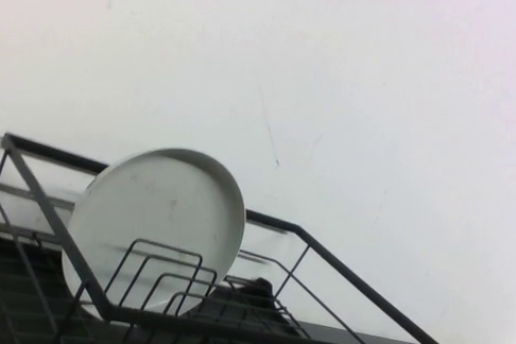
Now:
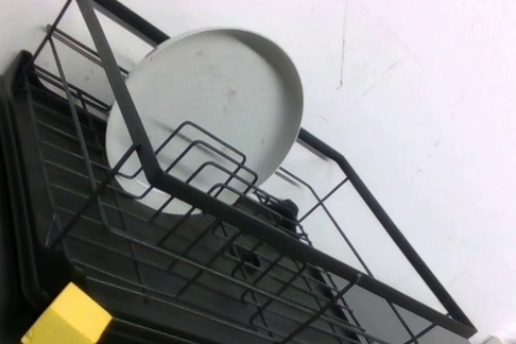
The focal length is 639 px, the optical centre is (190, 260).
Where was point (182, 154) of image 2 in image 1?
[139, 270]
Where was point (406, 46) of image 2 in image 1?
[326, 116]
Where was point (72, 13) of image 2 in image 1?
[10, 168]
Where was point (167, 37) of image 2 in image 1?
[104, 166]
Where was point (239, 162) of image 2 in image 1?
[196, 265]
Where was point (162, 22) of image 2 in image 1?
[96, 153]
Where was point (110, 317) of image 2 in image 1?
out of view
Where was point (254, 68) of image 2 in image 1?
[187, 176]
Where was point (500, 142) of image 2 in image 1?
[444, 177]
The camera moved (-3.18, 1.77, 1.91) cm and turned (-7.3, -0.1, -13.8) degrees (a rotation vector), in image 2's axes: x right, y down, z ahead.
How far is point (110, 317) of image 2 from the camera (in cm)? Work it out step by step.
In image 1: out of view, so can't triangulate
Depth by eye ≈ 42.9 cm
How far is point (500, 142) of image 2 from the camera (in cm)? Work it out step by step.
In image 1: (444, 177)
Lens distortion: small
With the camera's turn undone = (444, 177) rotated by (7.3, 0.1, 13.8) degrees = (473, 158)
Shift in x = 473 - 500 = -27 px
Pixels from centre = 473 - 190 = 283 px
Depth = (focal length * move right - pixels from centre * move ahead) / shift = (639 * (-3.18) - 283 * 1.91) / (-27) = (-2032.02 - 540.53) / (-27) = -2572.55 / (-27) = 95.3 cm
